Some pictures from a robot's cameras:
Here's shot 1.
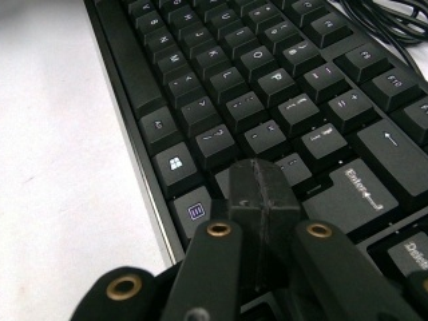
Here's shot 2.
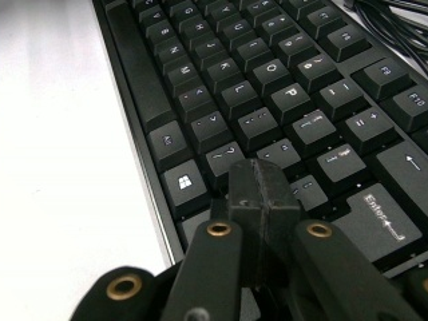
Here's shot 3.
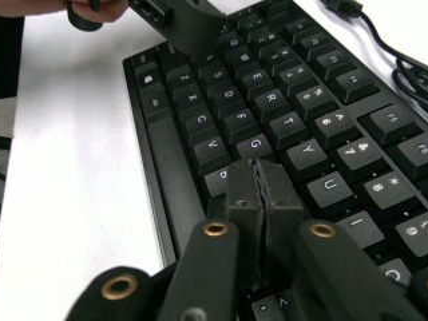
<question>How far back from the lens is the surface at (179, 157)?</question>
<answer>Roughly 14.6 centimetres</answer>
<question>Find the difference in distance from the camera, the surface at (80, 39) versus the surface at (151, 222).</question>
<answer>Roughly 12.5 centimetres</answer>
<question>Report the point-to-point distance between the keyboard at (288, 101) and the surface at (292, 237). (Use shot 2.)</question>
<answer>Roughly 7.6 centimetres</answer>
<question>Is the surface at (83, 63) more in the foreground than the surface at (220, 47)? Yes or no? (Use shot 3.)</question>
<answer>No</answer>
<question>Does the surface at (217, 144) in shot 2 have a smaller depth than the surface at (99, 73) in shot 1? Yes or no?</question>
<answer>Yes</answer>
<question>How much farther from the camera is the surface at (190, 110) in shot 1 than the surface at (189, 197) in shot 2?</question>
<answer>2.0 centimetres</answer>
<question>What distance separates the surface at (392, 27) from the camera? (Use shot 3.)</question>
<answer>Roughly 19.0 centimetres</answer>
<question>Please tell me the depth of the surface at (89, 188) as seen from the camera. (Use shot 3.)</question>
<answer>Roughly 17.1 centimetres</answer>
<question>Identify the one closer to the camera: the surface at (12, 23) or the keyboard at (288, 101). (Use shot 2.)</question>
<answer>The keyboard at (288, 101)</answer>
